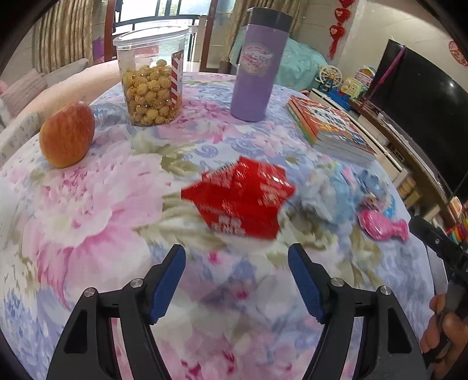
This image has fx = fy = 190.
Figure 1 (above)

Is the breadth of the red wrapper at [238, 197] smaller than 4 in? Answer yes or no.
Yes
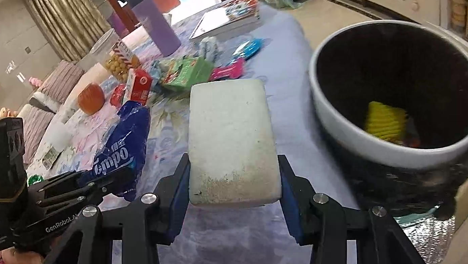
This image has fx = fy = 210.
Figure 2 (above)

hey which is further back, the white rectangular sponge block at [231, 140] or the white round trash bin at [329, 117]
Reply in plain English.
The white round trash bin is further.
